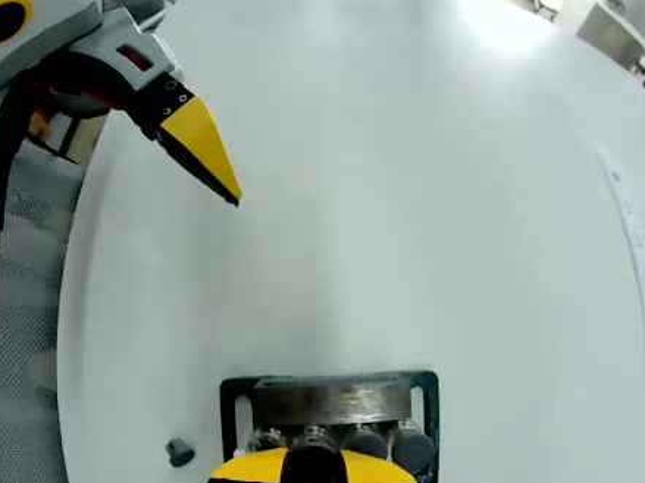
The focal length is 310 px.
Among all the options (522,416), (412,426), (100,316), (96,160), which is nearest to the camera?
(412,426)

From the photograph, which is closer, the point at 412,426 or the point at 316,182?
the point at 412,426

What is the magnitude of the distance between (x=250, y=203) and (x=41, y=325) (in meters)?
0.224

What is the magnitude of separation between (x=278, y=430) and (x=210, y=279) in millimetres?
113

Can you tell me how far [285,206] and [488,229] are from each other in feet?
0.510

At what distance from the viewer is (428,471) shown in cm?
14.8

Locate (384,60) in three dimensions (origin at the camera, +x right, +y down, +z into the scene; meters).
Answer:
(0.067, -0.200, 0.295)

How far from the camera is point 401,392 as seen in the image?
0.136m

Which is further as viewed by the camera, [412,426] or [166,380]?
[166,380]

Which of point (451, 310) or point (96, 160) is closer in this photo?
point (451, 310)

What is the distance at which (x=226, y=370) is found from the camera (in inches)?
7.03

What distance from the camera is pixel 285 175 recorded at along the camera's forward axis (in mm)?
233

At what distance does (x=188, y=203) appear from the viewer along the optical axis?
22.4cm

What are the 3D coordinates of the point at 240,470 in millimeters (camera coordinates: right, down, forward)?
(-25, 69, 74)

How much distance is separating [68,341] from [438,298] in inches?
11.33

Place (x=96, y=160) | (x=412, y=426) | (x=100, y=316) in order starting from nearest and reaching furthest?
1. (x=412, y=426)
2. (x=100, y=316)
3. (x=96, y=160)

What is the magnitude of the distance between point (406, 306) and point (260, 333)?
3.79 inches

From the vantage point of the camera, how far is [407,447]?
0.108m

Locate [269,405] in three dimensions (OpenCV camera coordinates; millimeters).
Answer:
(-25, 78, 133)

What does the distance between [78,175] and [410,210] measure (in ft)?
1.024

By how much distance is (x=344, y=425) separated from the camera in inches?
5.07

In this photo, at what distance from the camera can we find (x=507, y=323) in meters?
0.193

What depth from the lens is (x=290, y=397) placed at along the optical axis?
0.442 ft
